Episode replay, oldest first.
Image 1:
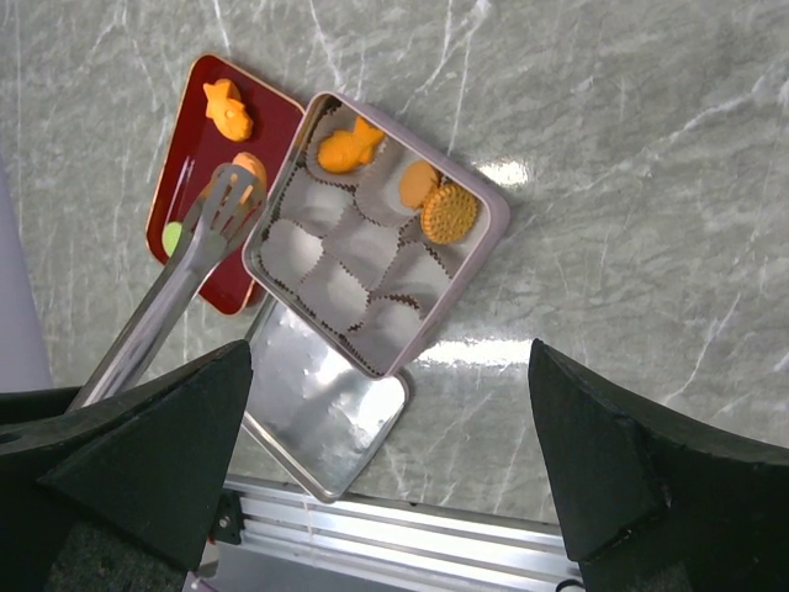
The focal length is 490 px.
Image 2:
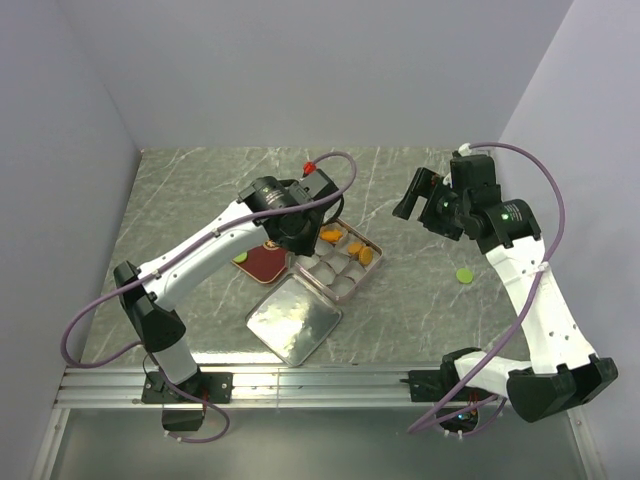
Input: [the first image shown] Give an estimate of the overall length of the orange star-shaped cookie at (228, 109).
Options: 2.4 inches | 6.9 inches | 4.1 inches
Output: 2.4 inches
